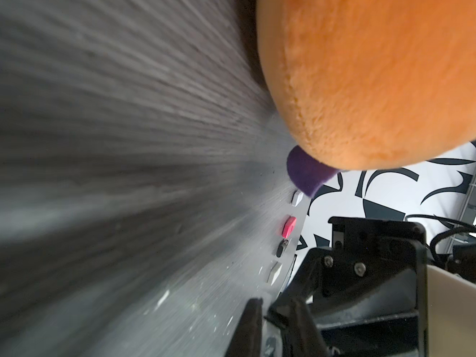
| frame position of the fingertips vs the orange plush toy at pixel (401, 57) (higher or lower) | Lower. |
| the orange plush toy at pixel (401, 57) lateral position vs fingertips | Right 0.030 m. |
